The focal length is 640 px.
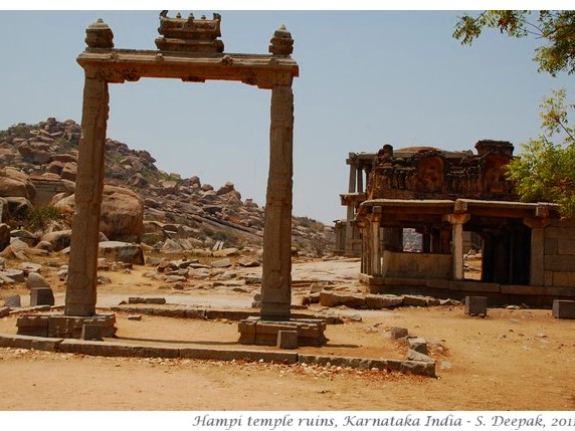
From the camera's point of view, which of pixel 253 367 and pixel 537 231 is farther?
pixel 537 231

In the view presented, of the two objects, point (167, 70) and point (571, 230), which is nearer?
point (167, 70)

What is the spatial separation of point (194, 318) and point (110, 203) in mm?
21759

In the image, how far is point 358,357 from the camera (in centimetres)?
941

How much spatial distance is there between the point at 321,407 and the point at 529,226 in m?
15.0

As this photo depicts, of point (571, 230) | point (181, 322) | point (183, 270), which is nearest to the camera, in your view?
point (181, 322)

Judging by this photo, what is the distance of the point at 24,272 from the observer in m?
21.9

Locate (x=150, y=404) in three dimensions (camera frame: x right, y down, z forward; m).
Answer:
(-1.39, 1.91, 6.50)

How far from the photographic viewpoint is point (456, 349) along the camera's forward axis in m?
11.6

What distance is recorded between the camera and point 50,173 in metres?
57.2

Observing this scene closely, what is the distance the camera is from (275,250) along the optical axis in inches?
435

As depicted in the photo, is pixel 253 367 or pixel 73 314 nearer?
pixel 253 367

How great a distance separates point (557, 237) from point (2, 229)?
21225 millimetres

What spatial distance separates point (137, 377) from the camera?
25.9 ft

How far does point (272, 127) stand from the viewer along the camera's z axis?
36.9ft

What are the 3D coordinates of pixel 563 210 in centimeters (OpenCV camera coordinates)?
(371, -7, 868)

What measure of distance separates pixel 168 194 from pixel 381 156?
56395 mm

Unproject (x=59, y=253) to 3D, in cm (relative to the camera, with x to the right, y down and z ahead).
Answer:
(-1017, 171, 2864)

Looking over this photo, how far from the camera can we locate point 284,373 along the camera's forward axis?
28.0 feet

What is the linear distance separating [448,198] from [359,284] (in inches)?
177

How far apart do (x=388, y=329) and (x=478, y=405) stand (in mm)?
6322

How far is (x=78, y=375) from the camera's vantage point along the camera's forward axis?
312 inches

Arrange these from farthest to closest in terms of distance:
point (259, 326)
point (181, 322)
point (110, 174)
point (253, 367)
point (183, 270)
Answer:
point (110, 174)
point (183, 270)
point (181, 322)
point (259, 326)
point (253, 367)
